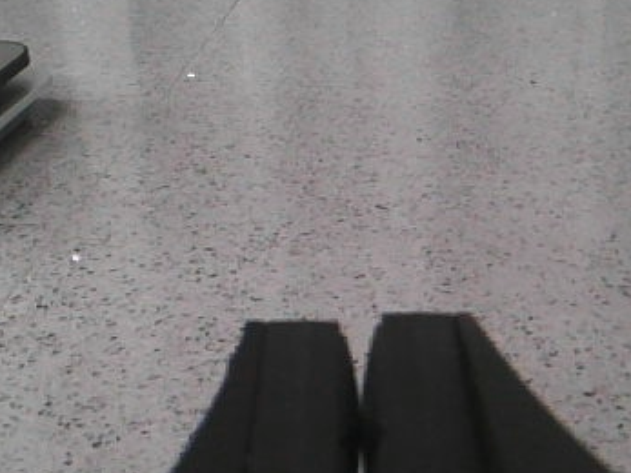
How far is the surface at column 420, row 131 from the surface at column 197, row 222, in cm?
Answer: roughly 13.2 cm
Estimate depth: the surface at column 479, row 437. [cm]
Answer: roughly 8.6 cm
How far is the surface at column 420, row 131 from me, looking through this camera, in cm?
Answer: roughly 43.3 cm
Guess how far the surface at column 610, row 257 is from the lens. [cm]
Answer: roughly 32.7 cm
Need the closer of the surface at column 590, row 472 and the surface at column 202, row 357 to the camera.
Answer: the surface at column 590, row 472
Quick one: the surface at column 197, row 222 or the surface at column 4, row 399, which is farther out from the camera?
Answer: the surface at column 197, row 222
